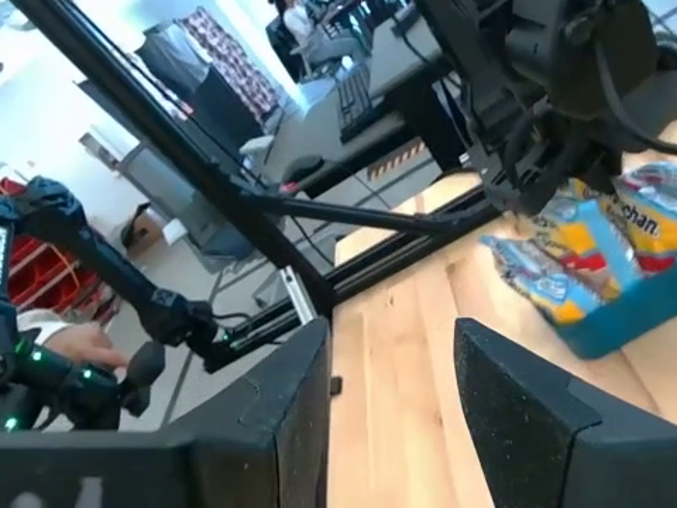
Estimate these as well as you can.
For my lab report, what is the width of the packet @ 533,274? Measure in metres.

0.041m.

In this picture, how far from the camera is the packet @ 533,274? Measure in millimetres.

422mm.

